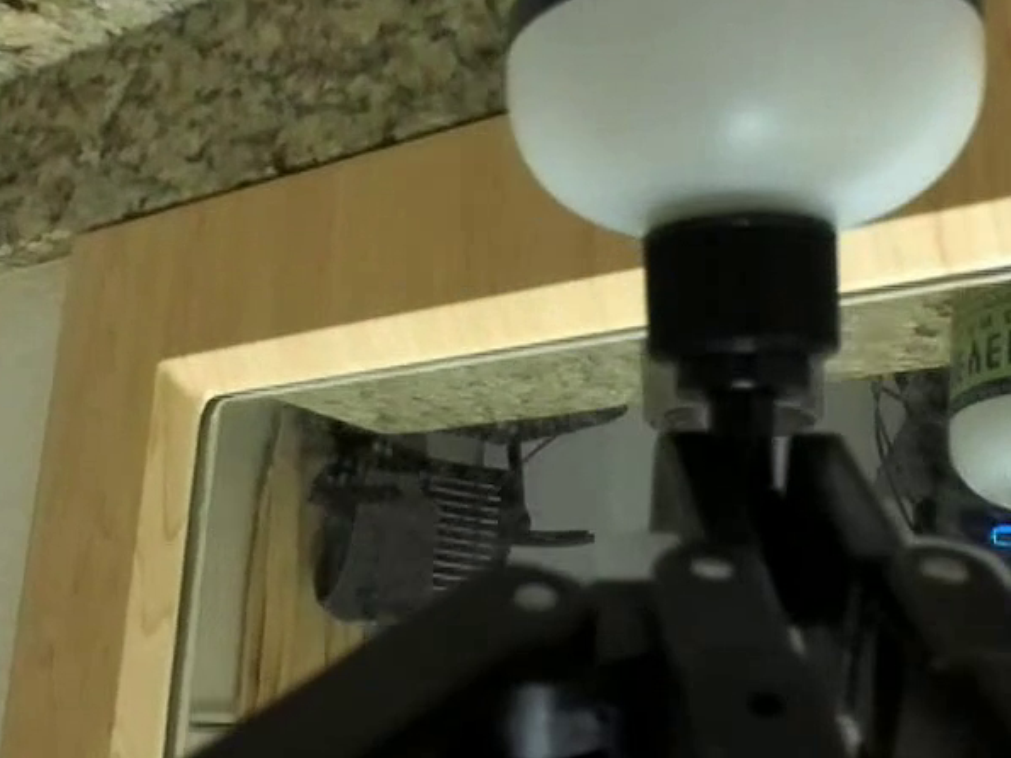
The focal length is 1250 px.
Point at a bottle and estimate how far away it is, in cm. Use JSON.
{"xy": [748, 77], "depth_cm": 15.4}
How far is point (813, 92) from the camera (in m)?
0.155
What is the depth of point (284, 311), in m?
0.387
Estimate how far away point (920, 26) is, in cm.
15.6
